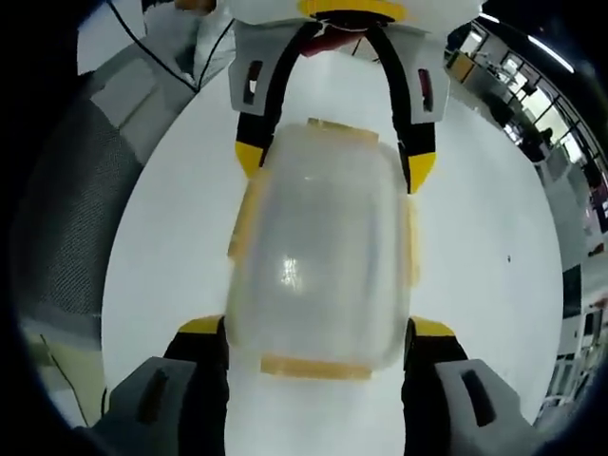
Q: How far do you reckon pixel <180, 177> is from the container at <319, 256>? Answer in cm.
A: 19.0
Q: Give me the range from the camera to the container at <319, 256>. Answer in cm.
A: 13.5
Q: Determine whether pixel <180, 177> is positioned at a distance of less than 30 centimeters from the camera. Write 1 for yes and 0 for no.
A: 1
Q: I need the actual distance from pixel <370, 264> to pixel <351, 272>, not the on-screen one. Answer in cm.
A: 1.5
Q: Checking: how far is pixel <457, 306> from my camera right now? Answer in cm.
A: 18.4
Q: Quick one: depth of pixel <351, 272>? Answer in cm.
A: 13.3
Q: Out of pixel <370, 264> and pixel <226, 294>, which is closer in?
A: pixel <370, 264>
